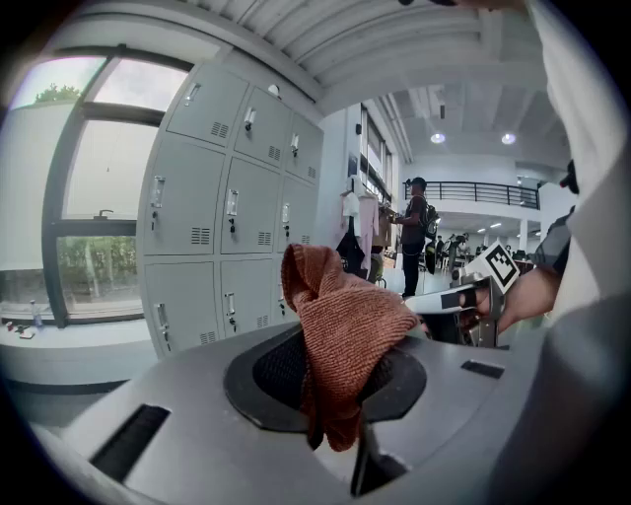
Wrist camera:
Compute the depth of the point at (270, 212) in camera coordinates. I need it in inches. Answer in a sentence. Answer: The range from the camera to the point at (270, 212) is 27.4 in.
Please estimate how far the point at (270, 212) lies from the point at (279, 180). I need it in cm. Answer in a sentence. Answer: The segment joining the point at (270, 212) and the point at (279, 180) has a length of 17.6 cm.
